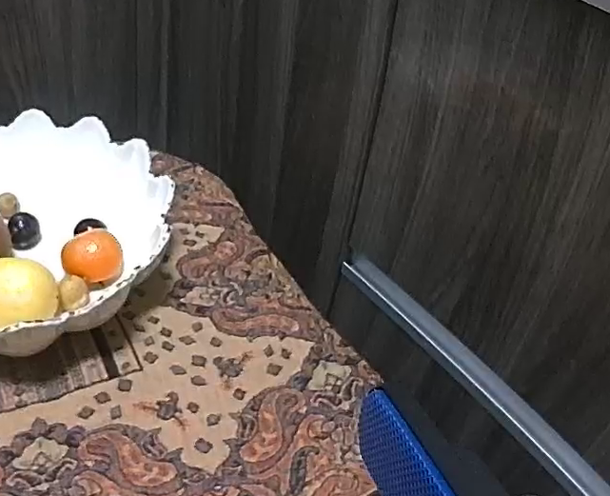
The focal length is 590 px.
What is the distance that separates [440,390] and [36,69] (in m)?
0.602

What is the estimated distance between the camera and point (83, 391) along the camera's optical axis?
1.171ft

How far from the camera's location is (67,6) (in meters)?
0.640

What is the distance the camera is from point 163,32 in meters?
0.755

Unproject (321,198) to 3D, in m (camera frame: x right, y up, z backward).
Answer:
(0.017, 0.050, -0.609)

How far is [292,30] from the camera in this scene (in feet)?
1.826

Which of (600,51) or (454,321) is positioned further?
(454,321)

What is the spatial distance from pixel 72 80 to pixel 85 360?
1.538 ft

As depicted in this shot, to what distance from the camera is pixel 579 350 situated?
0.421 metres

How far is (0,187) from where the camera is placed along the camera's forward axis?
0.485 m

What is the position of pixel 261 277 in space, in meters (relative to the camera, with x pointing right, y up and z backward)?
(-0.035, -0.024, -0.478)

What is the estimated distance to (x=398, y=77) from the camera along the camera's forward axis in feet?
1.596

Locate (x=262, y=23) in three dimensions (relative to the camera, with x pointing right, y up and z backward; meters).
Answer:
(-0.038, 0.236, -0.591)

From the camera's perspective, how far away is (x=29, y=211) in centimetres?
44.3

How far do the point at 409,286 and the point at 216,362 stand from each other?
230 millimetres

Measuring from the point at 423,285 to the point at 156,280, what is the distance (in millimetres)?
244

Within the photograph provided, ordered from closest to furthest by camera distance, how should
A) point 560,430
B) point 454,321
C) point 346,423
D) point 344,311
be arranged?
point 346,423
point 560,430
point 454,321
point 344,311

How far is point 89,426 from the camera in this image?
0.338 metres

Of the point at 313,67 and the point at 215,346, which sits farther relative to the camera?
the point at 313,67

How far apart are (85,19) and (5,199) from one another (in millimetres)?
324

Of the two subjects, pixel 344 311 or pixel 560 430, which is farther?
pixel 344 311

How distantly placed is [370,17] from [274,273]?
0.233 m

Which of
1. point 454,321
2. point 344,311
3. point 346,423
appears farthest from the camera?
point 344,311
